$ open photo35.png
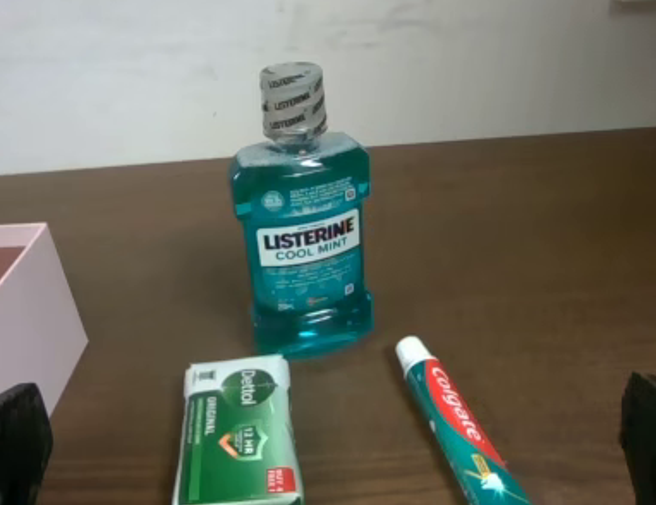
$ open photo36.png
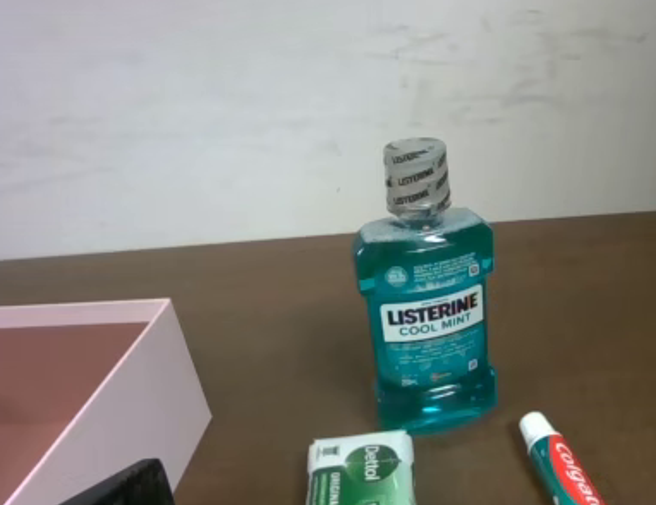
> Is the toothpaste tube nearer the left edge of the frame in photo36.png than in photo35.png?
no
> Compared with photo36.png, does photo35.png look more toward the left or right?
right
